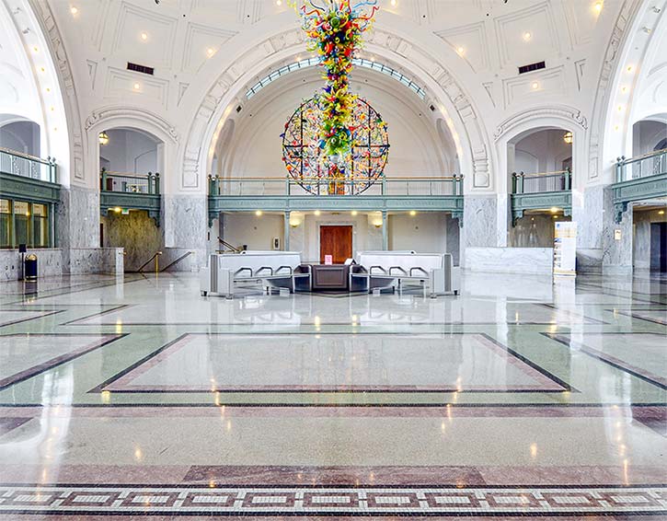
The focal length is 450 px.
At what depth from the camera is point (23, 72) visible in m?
17.3

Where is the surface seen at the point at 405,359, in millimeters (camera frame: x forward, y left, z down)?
(4363, -701, 966)

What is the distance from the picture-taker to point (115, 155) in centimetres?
2542

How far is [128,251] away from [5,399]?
20972 millimetres

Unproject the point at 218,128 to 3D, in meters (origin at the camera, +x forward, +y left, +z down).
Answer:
(21.55, 5.55, -6.37)

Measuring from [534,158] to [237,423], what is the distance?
26775mm

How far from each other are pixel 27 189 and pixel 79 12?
7.43 meters

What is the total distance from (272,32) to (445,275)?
16.2 m

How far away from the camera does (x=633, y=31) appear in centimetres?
1631

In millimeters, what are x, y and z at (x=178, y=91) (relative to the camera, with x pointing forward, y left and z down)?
(20828, 7252, -7875)

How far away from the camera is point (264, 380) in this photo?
366 centimetres

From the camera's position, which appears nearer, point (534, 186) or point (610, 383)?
point (610, 383)

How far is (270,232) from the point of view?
85.9ft

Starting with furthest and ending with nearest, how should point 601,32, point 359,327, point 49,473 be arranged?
point 601,32
point 359,327
point 49,473

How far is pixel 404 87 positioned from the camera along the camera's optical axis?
984 inches

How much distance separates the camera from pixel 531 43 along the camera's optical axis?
19578 millimetres

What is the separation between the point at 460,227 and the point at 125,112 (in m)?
16.6

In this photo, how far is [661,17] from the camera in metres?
15.7

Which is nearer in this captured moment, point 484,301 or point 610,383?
point 610,383

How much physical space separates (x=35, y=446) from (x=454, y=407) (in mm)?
2532

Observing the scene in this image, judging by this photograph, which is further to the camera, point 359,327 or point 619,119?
point 619,119

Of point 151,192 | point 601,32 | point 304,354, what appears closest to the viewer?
point 304,354

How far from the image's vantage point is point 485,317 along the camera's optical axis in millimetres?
7074
